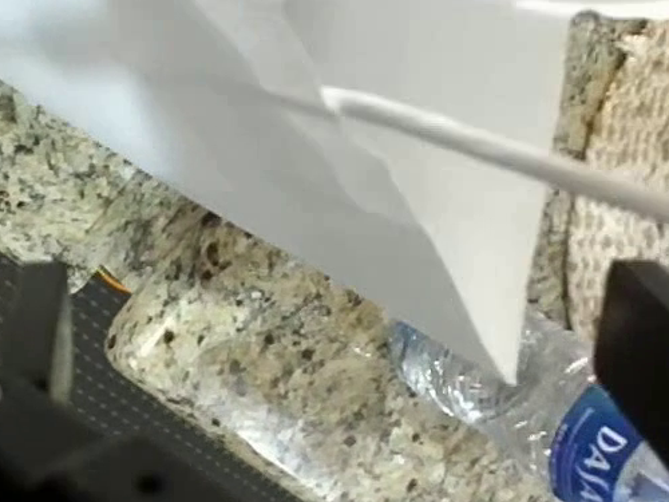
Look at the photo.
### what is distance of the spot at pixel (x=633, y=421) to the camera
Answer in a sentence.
The range from the camera to the spot at pixel (x=633, y=421) is 16.1 cm.

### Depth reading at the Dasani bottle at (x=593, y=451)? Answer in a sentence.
The Dasani bottle at (x=593, y=451) lies at roughly 40.0 cm from the camera.

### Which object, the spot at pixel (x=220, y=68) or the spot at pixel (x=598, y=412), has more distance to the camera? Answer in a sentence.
Measured from the camera, the farther of the spot at pixel (x=220, y=68) and the spot at pixel (x=598, y=412) is the spot at pixel (x=598, y=412).

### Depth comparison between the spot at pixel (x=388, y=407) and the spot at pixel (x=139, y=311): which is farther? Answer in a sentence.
Between the spot at pixel (x=388, y=407) and the spot at pixel (x=139, y=311), the greater distance from the camera belongs to the spot at pixel (x=388, y=407).

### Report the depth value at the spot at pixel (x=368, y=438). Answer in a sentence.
The distance from the camera to the spot at pixel (x=368, y=438) is 51.6 cm.

